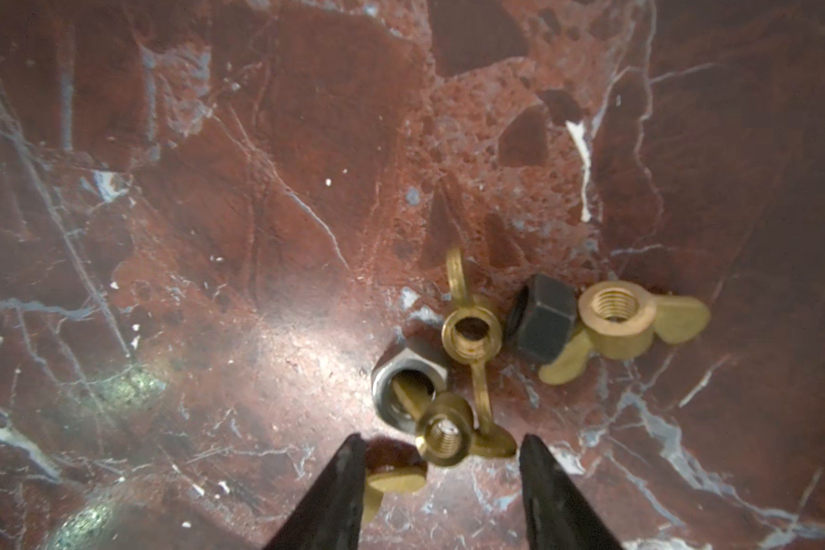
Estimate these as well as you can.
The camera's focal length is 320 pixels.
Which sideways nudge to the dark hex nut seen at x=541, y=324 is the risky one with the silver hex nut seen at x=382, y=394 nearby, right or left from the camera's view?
left

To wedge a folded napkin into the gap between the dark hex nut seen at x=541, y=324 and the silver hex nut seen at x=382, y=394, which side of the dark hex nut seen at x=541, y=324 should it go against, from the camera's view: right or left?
left

